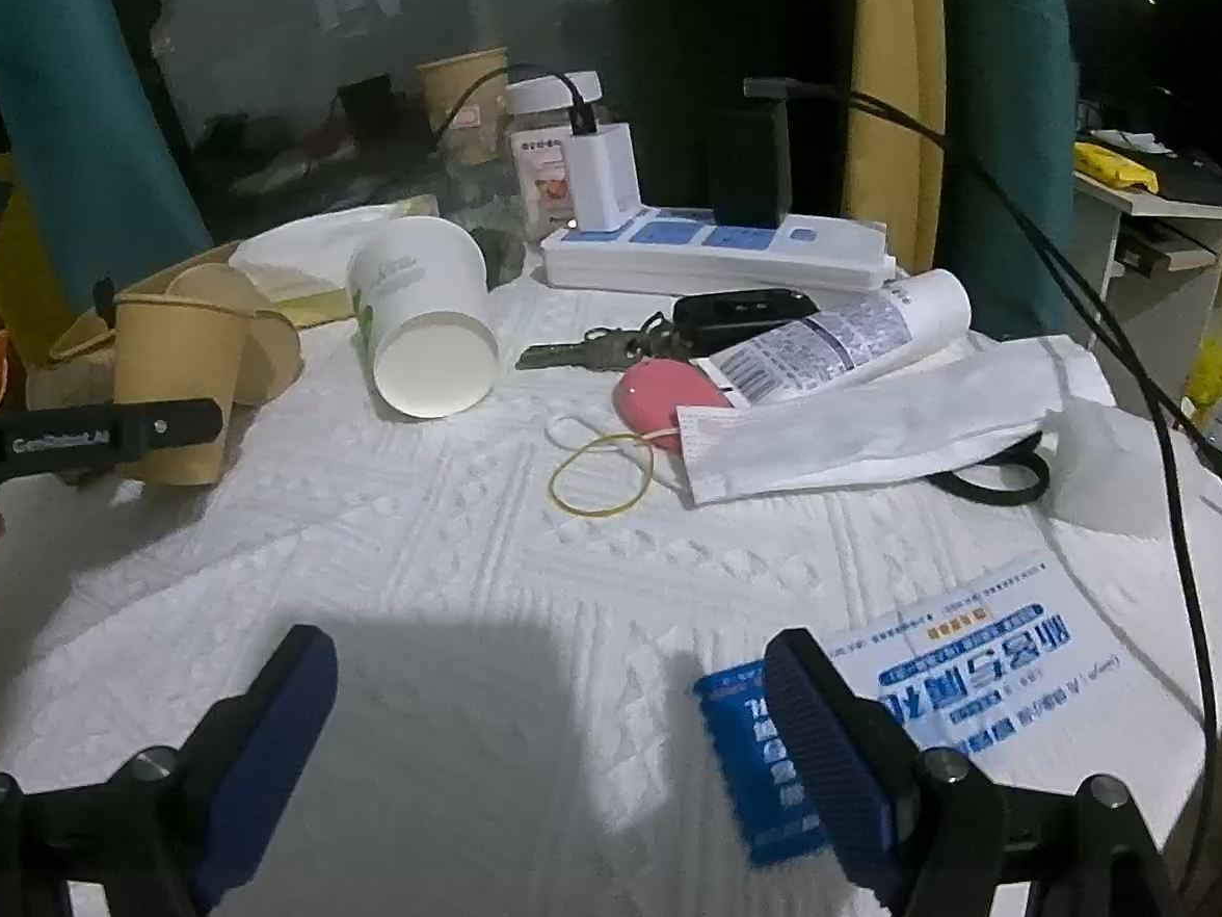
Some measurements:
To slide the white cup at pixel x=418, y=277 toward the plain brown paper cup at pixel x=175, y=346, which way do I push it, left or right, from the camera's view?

left

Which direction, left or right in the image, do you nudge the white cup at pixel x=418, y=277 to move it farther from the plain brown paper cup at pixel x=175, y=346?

right

